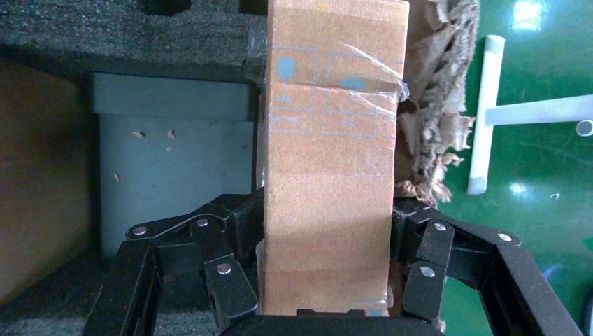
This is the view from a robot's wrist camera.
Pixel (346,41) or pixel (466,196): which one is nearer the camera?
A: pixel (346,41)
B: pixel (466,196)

A

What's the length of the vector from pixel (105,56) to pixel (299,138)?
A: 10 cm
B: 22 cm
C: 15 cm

B

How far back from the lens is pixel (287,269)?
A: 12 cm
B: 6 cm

A

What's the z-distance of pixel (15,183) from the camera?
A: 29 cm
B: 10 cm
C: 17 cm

A

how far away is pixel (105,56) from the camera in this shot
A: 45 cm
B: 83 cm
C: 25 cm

C

